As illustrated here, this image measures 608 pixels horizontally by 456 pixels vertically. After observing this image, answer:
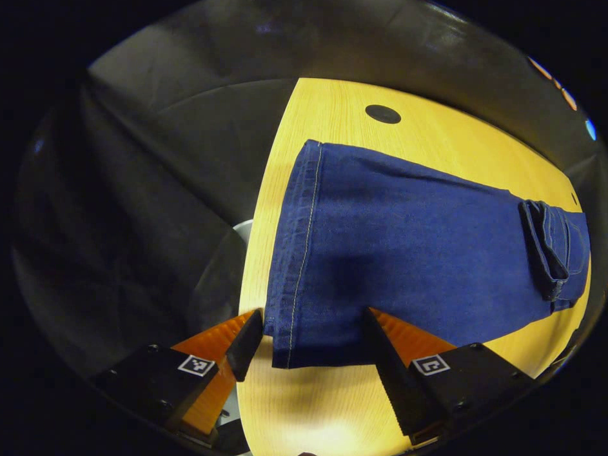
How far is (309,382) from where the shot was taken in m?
0.113

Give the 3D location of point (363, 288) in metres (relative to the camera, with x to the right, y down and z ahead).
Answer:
(0.043, 0.050, 0.141)

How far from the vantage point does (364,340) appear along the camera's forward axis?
12.2cm

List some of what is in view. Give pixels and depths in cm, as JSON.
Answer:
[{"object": "yellow wooden worktop", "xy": [338, 118], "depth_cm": 22.0}, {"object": "cuffs", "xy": [294, 255], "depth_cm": 15.2}, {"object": "jeans", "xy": [416, 255], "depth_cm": 15.1}]

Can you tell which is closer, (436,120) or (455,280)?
(455,280)

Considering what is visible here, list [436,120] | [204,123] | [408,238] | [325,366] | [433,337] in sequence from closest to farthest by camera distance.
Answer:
[433,337], [325,366], [408,238], [436,120], [204,123]

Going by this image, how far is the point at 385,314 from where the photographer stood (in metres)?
0.121

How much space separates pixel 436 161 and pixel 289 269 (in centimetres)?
21.4

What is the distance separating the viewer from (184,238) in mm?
468

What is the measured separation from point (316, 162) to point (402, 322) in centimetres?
16.4

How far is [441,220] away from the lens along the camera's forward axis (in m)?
0.163

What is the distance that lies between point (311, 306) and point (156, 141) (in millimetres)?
454

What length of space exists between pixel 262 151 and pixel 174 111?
23.8cm

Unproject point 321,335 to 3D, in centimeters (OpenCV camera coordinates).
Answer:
(1.1, 8.5, 12.5)

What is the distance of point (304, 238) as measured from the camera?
0.157m

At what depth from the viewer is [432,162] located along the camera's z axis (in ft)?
0.642

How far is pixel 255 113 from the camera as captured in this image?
35.2 centimetres

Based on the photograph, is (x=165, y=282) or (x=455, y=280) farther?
(x=165, y=282)
